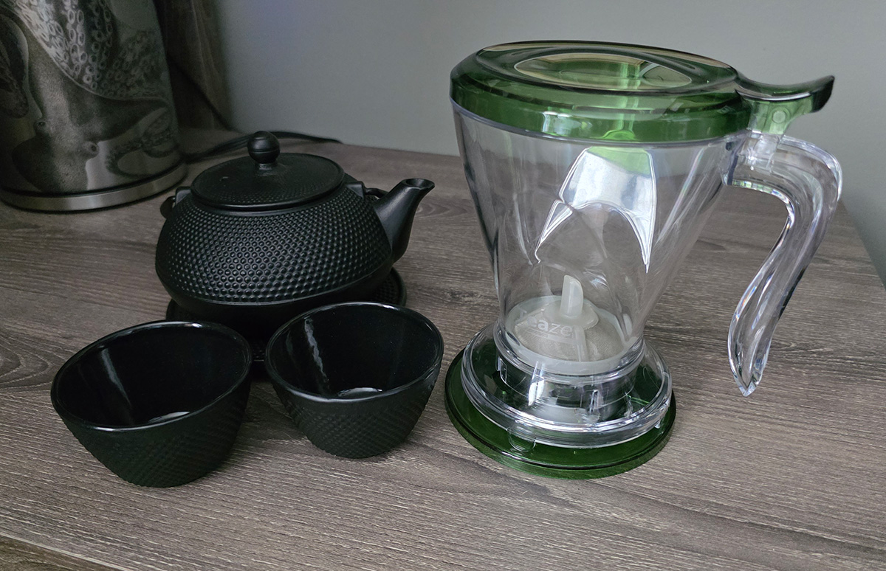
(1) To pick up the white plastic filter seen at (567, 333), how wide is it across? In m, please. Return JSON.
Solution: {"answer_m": 0.054}
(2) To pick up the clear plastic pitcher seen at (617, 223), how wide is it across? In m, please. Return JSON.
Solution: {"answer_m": 0.174}
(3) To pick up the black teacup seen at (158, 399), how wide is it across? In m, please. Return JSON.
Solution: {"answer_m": 0.079}
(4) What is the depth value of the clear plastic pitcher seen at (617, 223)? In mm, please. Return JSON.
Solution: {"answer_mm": 379}
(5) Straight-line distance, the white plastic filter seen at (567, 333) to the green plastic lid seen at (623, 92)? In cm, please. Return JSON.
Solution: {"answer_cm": 11.4}
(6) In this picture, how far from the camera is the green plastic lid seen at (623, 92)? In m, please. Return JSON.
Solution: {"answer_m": 0.324}
